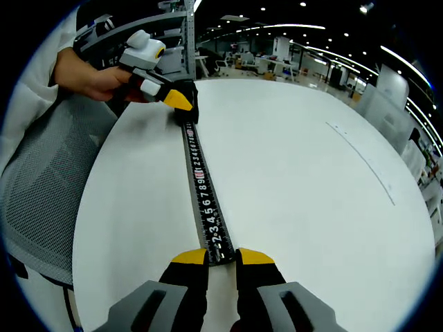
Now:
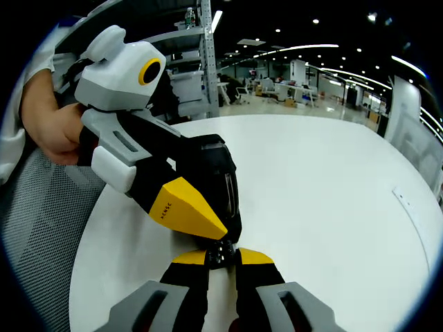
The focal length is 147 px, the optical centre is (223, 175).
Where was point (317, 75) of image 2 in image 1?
[301, 53]
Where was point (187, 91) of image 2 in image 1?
[168, 64]
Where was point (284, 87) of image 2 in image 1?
[264, 61]
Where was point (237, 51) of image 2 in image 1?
[219, 26]
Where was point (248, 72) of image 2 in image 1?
[230, 46]
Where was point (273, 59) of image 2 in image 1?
[257, 34]
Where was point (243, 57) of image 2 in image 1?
[225, 31]
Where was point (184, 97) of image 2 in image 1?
[165, 70]
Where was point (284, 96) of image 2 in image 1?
[263, 69]
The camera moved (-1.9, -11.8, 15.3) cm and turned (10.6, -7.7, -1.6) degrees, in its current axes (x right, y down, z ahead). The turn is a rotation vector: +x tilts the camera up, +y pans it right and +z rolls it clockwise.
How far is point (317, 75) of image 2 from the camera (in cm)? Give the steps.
Match in image 1: (301, 53)
Lens distortion: too large to triangulate
Estimated depth ≈ 396.2 cm
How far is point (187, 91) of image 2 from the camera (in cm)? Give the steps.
Match in image 1: (168, 64)
Lens distortion: too large to triangulate
Estimated depth ≈ 105.5 cm
